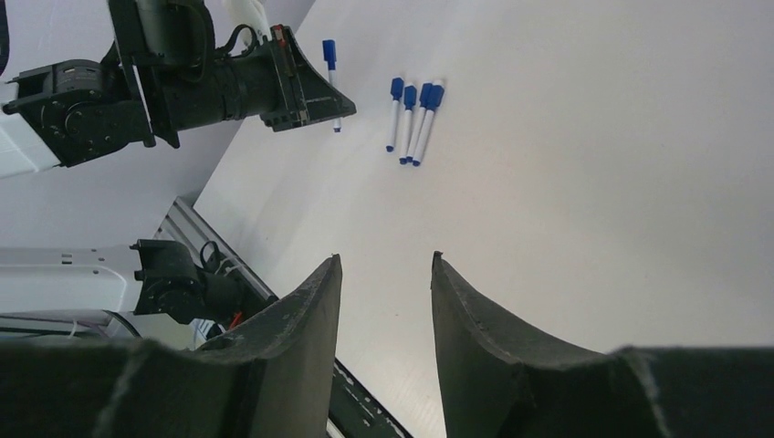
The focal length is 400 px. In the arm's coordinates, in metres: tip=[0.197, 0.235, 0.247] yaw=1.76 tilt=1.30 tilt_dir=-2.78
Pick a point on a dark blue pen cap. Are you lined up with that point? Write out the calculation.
Dark blue pen cap: at (425, 86)
Where the gripper would land, going straight down: (542, 320)
Error right in the image: about -0.100 m
Error up in the image: about 0.290 m
Image right, in the arm's axes = (cos(yaw), sin(yaw)) = (cos(1.76), sin(1.76)) = (-0.188, 0.982)
Image up, in the arm's axes = (-sin(yaw), cos(yaw)) = (-0.982, -0.188)
Move = error right * image right + error up * image up = -0.100 * (-0.188, 0.982) + 0.290 * (-0.982, -0.188) = (-0.266, -0.153) m
Goal = tip + move = (0.197, 0.235) + (-0.266, -0.153) = (-0.069, 0.082) m
Distance to move = sqrt((-0.266)^2 + (-0.153)^2) = 0.307 m
Lined up (within 0.02 m)? 0.307 >= 0.02, so no
